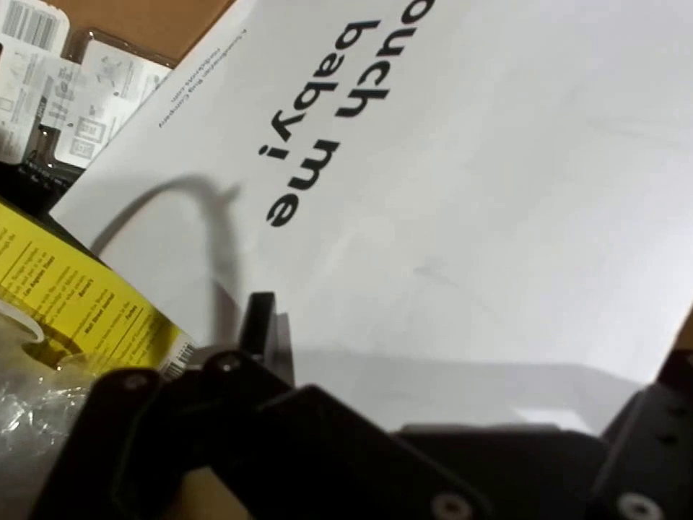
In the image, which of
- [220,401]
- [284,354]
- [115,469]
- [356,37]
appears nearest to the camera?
[115,469]

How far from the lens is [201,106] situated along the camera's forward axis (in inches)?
11.42

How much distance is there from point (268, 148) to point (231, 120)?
45 millimetres

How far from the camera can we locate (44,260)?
30.4 cm

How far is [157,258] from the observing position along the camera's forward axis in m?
0.231

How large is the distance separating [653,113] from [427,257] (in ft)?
0.232

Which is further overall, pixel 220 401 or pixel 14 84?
pixel 14 84

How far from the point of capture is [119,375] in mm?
106

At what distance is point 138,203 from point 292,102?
0.095m

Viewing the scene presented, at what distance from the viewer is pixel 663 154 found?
0.453 ft

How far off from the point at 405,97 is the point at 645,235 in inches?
4.06

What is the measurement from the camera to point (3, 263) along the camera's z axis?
29.7 centimetres

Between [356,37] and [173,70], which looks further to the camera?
[173,70]

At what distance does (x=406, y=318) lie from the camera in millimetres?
154

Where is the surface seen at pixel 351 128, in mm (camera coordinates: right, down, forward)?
(2, -52, 210)

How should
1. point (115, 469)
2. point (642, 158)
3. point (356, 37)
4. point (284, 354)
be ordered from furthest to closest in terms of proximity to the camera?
point (356, 37) > point (284, 354) > point (642, 158) > point (115, 469)

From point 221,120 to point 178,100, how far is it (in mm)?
60

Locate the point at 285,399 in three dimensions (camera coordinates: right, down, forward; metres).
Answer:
(-0.011, 0.025, 0.095)

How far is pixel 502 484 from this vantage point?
3.31 inches

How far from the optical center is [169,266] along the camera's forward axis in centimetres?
22.3

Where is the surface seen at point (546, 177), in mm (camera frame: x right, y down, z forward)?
(56, -23, 152)

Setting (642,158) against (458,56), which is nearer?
(642,158)
